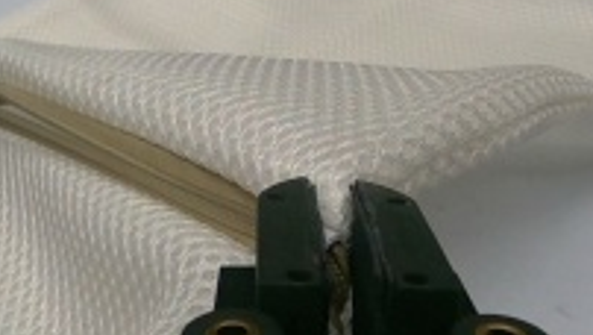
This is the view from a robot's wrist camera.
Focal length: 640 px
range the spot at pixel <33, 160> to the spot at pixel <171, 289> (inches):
3
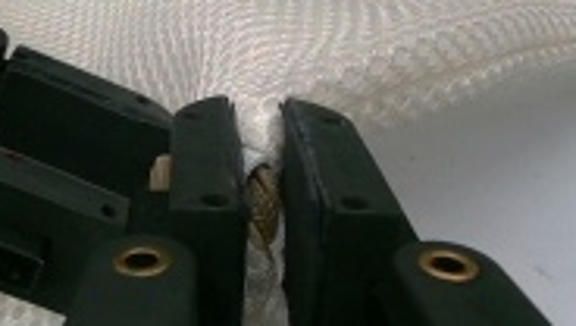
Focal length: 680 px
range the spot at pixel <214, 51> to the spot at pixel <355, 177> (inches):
4
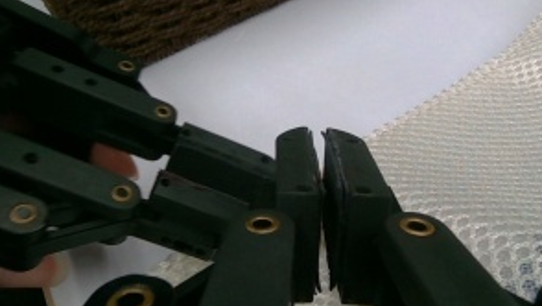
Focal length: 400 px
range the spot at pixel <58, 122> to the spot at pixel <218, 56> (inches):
5
